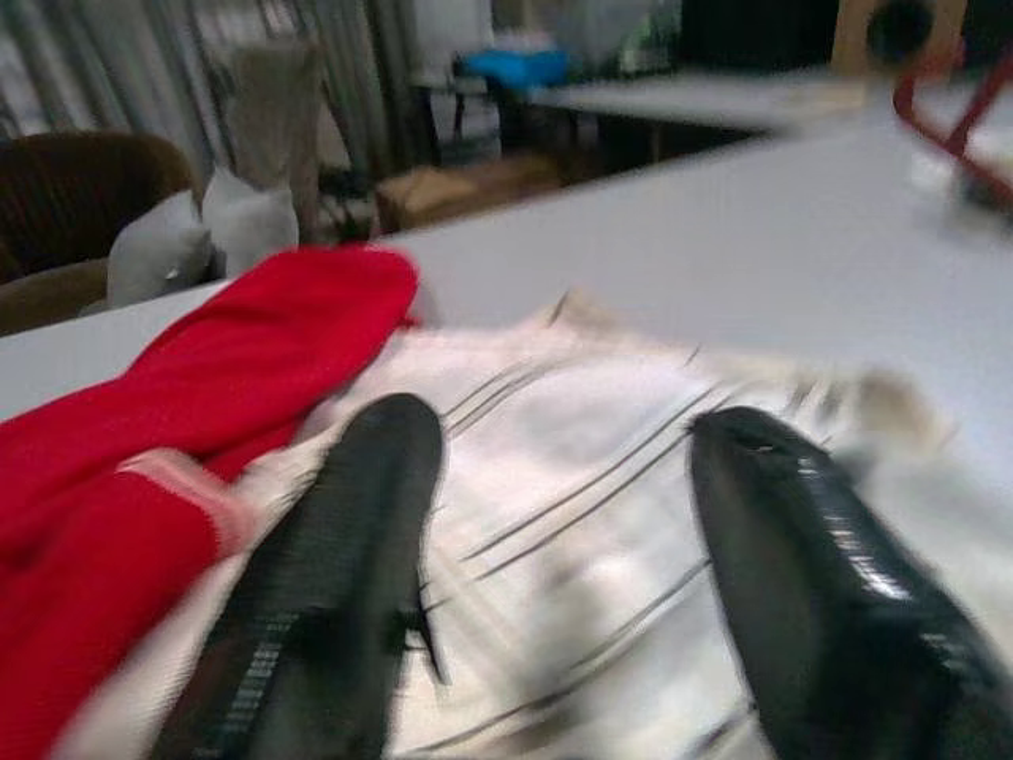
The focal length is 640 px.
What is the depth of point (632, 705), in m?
0.138
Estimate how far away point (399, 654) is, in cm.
7.2
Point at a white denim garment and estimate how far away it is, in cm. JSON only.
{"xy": [575, 616], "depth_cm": 15.1}
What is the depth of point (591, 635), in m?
0.147
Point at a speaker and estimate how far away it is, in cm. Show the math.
Pixel: (884, 35)
Opposite edges: (836, 37), (959, 37)
Apparent size = 959 - 836 = 123 px
True size: about 19.3 cm
Depth = focal length * true size / apparent size = 640 * 19.3 / 123 = 100.4 cm
